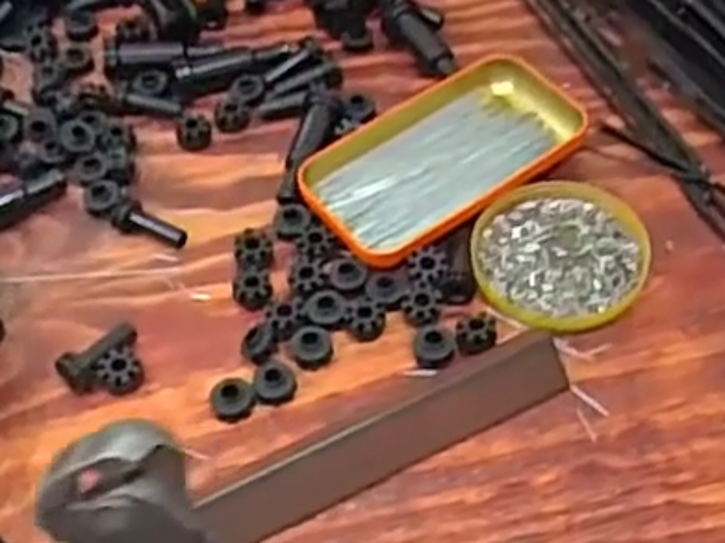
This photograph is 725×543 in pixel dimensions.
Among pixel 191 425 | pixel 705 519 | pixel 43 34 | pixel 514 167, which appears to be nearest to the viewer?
pixel 705 519

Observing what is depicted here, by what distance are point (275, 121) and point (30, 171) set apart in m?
0.13

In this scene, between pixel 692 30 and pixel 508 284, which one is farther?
pixel 692 30

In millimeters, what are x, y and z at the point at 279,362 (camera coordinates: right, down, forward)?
(-38, 41, 501)

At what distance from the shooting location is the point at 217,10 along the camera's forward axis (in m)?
0.67

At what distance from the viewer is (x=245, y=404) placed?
0.49m

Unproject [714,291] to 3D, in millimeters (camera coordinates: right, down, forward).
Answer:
(168, 10, 516)

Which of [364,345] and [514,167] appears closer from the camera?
[364,345]

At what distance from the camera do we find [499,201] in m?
0.55

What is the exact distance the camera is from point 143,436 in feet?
0.71

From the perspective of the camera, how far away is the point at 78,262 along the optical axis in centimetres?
56.2

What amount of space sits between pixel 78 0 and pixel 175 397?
293mm

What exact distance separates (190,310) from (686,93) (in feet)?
0.96

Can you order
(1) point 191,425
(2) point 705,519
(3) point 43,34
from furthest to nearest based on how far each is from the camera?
(3) point 43,34 > (1) point 191,425 > (2) point 705,519

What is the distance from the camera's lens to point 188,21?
0.65 meters

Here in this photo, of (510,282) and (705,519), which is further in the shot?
(510,282)

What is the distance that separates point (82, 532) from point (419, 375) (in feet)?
0.95

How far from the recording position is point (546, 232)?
1.778 feet

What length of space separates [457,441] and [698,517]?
0.344 ft

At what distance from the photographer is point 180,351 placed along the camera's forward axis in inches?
20.33

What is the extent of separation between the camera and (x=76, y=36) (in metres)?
0.66

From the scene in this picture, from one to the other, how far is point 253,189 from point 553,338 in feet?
0.57

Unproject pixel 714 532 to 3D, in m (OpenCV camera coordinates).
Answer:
(0.144, 0.107, 0.442)
